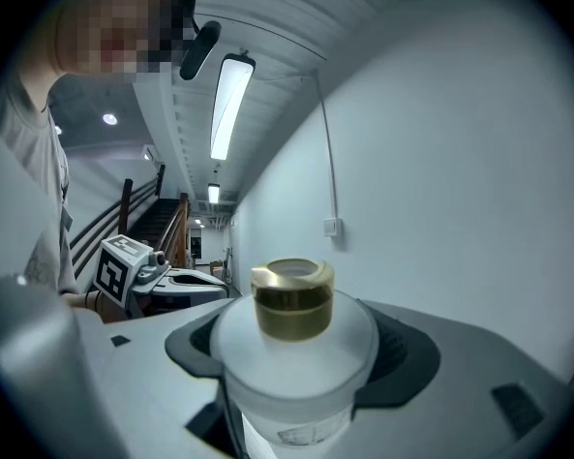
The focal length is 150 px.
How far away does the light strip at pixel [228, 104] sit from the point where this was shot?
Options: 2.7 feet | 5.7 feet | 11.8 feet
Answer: 2.7 feet
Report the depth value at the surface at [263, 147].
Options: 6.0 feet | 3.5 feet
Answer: 6.0 feet
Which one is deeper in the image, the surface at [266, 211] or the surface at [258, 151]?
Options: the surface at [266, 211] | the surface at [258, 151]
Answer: the surface at [258, 151]
